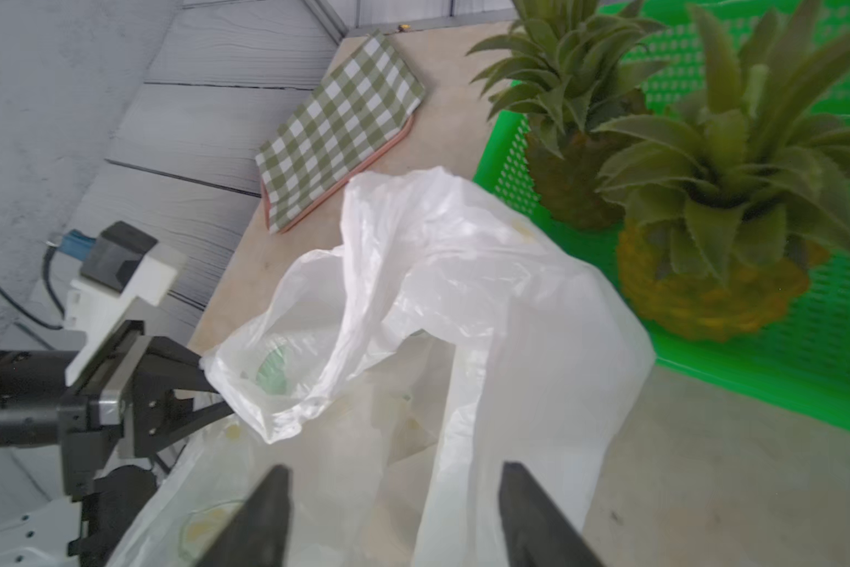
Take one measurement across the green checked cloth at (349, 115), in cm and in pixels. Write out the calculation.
Actual span ≈ 30.7 cm
Opposite edges: (266, 192), (406, 63)
Span in the image = √((406 - 266)² + (192 - 63)²) = 190 px
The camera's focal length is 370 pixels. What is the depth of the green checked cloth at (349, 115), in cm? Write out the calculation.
Depth = focal length · actual span / span in the image = 370 · 30.7 / 190 = 59.8 cm
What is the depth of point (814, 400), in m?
0.18
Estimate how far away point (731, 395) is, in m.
0.26
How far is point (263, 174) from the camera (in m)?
0.67
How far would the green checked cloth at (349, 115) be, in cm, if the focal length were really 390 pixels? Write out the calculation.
Depth = focal length · actual span / span in the image = 390 · 30.7 / 190 = 63.0 cm
